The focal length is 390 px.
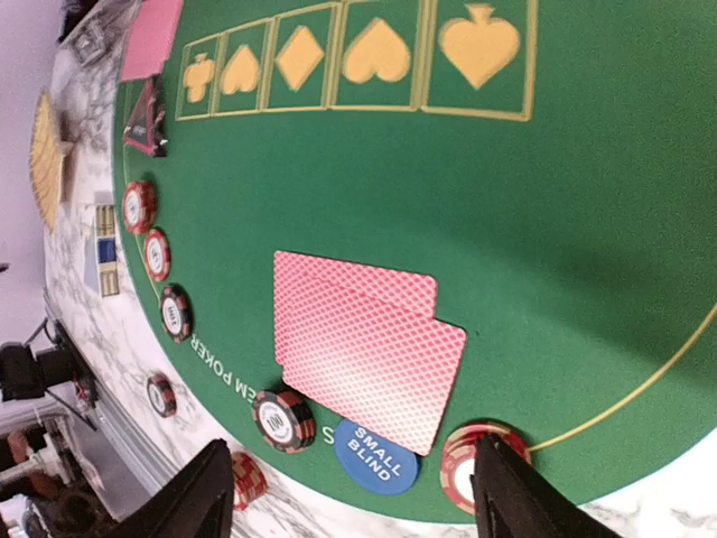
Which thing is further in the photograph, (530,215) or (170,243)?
(170,243)

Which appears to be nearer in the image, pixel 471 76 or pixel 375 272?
pixel 471 76

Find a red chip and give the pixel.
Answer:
(471, 465)

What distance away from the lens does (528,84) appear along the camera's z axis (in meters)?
0.117

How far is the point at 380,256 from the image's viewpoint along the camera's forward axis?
163mm

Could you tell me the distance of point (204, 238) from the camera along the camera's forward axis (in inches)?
9.19

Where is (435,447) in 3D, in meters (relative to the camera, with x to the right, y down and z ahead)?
(0.039, 0.082, 0.160)

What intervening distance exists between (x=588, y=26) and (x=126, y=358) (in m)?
0.452

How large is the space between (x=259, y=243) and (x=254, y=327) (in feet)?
0.163

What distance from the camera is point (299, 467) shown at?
0.214 meters

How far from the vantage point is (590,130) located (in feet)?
0.354

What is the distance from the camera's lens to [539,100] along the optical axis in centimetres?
11.6

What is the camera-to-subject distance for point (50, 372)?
0.465 meters

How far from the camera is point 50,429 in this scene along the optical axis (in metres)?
1.025

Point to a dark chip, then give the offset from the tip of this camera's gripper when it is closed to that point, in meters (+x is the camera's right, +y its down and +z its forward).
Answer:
(282, 419), offset (-0.038, 0.033, 0.107)

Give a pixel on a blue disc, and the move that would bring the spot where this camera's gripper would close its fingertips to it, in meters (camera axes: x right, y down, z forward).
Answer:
(375, 457), offset (0.012, 0.043, 0.081)

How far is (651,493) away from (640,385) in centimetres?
5.4

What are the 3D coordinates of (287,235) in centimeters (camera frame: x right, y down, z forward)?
(-3.1, -1.5, 19.1)

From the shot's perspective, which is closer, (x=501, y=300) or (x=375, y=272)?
(x=501, y=300)

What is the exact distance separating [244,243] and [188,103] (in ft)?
0.359
